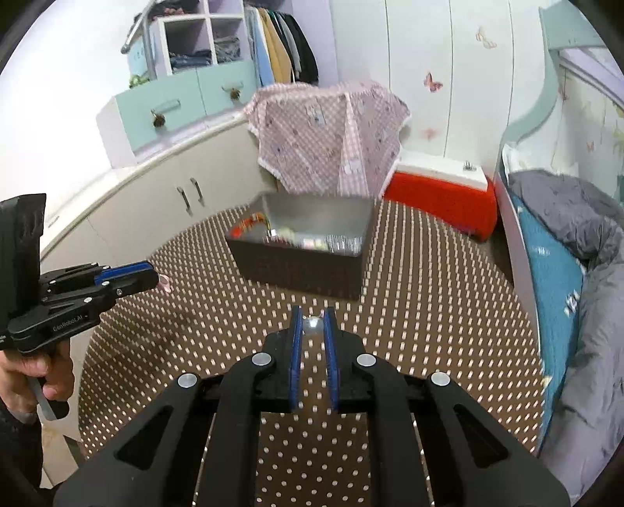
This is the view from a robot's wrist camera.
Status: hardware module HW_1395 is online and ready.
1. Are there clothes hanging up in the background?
Yes, several garments.
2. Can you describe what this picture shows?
A gripper with black jaws points at a round table with a brown and white patterned cover and an open box on it, in a bedroom with a bed, cabinets and a second hand-held gripper at the left.
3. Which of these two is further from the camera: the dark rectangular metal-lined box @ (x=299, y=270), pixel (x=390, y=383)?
the dark rectangular metal-lined box @ (x=299, y=270)
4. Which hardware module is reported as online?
HW_1395
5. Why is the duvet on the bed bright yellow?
It isn't yellow; the duvet is grey.
